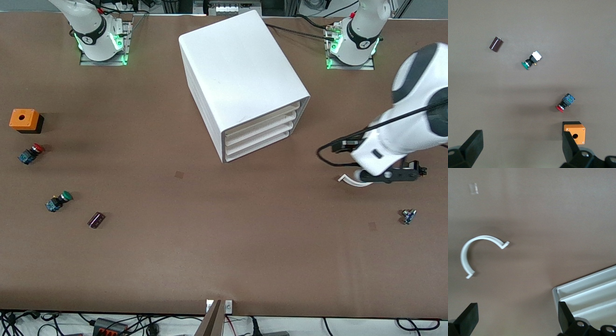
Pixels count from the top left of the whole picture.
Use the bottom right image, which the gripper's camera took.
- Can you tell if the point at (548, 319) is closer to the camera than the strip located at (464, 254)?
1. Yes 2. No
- 2
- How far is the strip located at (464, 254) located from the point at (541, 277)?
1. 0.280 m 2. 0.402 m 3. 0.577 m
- 1
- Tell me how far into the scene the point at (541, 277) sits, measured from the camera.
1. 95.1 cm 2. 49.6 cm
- 2
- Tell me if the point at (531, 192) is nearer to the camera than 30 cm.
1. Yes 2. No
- 2
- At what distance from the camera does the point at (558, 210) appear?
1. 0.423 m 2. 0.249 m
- 1
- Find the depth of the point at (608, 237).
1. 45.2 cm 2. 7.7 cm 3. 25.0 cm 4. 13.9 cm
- 1
